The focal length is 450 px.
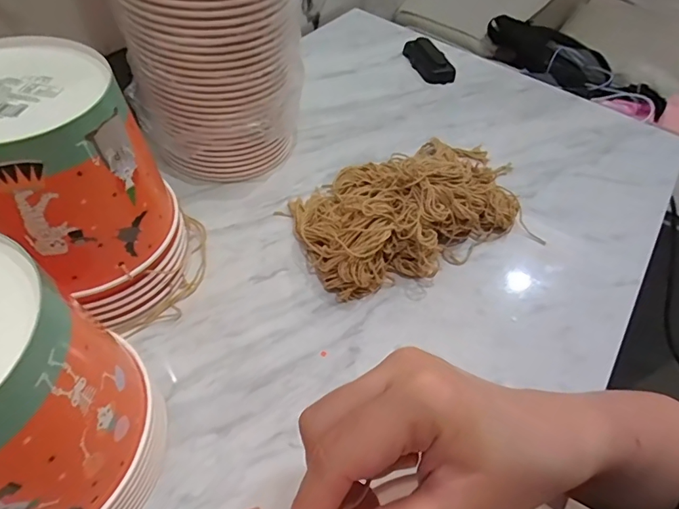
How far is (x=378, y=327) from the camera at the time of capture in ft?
1.414

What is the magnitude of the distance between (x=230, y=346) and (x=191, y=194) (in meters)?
0.197

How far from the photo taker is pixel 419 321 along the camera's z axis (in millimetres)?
440

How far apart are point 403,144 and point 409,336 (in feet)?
0.932

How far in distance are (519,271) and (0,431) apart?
1.462ft

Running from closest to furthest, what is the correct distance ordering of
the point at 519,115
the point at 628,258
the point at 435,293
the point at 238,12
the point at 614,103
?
1. the point at 238,12
2. the point at 435,293
3. the point at 628,258
4. the point at 519,115
5. the point at 614,103

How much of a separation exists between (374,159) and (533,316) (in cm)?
27.5

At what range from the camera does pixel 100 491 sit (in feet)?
0.896

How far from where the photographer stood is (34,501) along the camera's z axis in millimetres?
232

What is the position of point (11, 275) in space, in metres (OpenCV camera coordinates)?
(-0.168, 0.011, 0.232)

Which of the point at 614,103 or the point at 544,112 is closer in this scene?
the point at 544,112

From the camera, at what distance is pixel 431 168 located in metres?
0.465

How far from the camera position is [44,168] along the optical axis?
0.945 feet

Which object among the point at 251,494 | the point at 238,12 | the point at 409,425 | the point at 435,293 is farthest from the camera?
the point at 435,293

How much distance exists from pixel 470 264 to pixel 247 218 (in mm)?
249

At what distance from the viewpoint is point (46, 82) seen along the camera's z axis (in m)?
0.324

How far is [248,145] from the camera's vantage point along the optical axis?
1.628 feet

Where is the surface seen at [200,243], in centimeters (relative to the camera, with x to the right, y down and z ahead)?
(-14.4, -1.2, 47.0)

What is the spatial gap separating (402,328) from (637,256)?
0.953 feet

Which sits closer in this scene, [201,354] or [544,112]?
[201,354]

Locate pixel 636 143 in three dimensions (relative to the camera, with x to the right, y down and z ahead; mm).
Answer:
(417, -155, 632)

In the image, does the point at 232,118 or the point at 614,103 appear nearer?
the point at 232,118

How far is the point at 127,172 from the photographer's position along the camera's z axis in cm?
33.7
